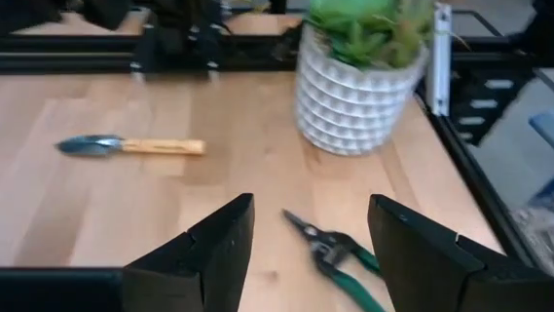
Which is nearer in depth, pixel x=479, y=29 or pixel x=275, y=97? Pixel x=275, y=97.
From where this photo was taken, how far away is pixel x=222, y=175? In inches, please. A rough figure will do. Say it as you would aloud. Fourteen inches.
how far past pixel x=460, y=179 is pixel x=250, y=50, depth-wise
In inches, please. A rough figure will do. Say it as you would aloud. Four inches.
